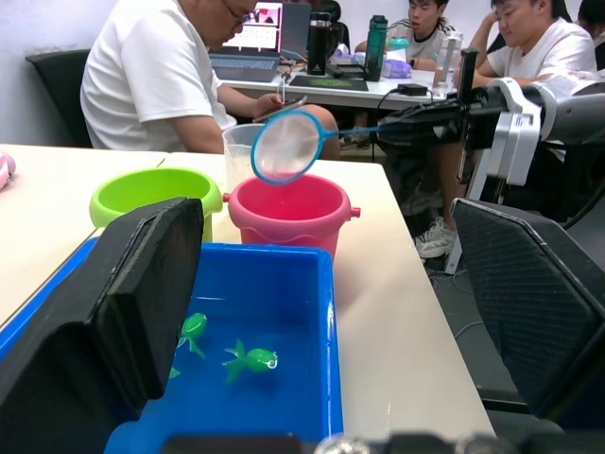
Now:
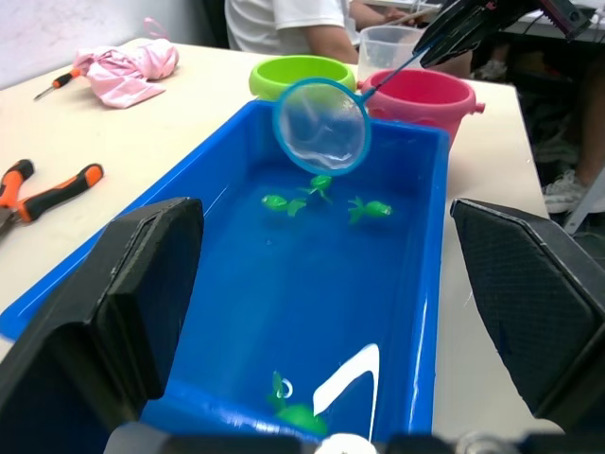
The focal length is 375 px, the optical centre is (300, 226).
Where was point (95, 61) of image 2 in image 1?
out of view
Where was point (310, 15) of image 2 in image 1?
[175, 107]
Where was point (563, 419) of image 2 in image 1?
on the gripper
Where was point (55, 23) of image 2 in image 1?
out of view
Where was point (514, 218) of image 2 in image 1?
on the gripper
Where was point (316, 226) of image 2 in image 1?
[191, 391]
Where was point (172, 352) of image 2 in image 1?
on the gripper
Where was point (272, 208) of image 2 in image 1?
hidden
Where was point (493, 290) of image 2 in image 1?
on the gripper
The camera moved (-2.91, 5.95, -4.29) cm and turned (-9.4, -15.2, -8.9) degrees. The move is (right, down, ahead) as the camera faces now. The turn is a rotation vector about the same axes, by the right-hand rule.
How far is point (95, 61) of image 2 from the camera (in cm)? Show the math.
In image 1: out of view, so can't triangulate
Depth ≈ 54.8 cm
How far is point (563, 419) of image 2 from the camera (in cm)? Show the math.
In image 1: it moves with the camera, so can't triangulate
Depth ≈ 6.3 cm
